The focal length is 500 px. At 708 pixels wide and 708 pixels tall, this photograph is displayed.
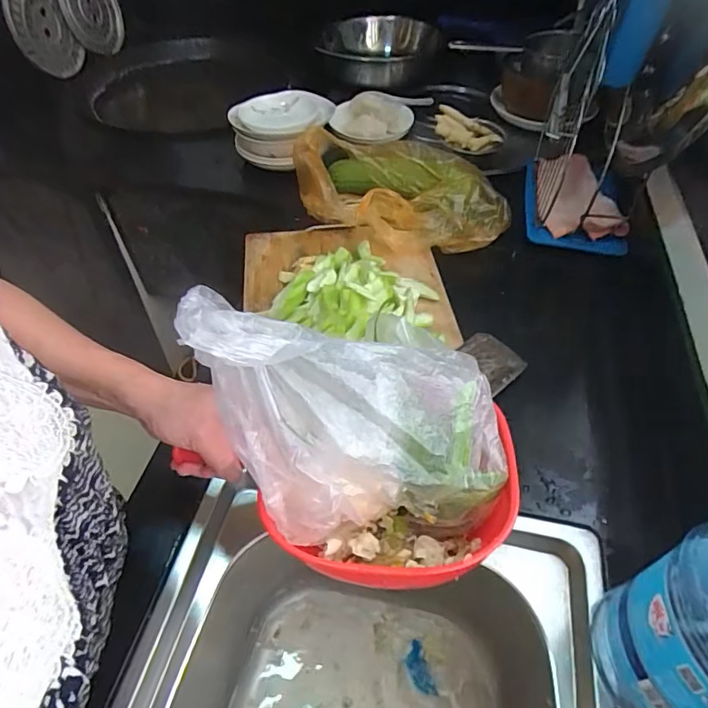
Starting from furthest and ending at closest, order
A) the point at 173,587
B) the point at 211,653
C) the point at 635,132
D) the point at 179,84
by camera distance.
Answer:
the point at 179,84
the point at 635,132
the point at 211,653
the point at 173,587

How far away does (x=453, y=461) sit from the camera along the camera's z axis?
1.198 ft

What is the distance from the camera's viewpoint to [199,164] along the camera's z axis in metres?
0.964

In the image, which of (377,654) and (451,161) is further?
(451,161)

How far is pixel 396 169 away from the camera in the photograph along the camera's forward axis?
0.819m

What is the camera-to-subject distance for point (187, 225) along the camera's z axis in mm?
1031

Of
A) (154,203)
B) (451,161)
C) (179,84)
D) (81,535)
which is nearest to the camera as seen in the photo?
(81,535)

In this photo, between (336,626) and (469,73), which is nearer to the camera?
(336,626)

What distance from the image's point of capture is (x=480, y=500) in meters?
0.379

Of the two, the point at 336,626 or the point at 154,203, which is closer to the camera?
the point at 336,626

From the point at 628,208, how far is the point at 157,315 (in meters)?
1.053

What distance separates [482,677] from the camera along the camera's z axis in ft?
1.974

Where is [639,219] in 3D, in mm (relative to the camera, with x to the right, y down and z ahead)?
(453, -214, 791)

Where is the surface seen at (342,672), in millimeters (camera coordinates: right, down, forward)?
(-15, 386, 605)

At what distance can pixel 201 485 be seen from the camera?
535 mm

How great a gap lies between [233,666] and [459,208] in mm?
696

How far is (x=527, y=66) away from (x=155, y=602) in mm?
1063

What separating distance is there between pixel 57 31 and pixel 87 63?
0.271ft

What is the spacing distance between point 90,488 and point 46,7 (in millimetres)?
1200

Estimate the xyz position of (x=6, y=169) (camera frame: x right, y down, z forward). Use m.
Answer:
(-0.689, -0.365, 0.988)

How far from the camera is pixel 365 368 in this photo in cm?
35.0

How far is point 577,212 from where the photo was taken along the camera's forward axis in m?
0.807

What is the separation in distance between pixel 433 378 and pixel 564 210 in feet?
1.924
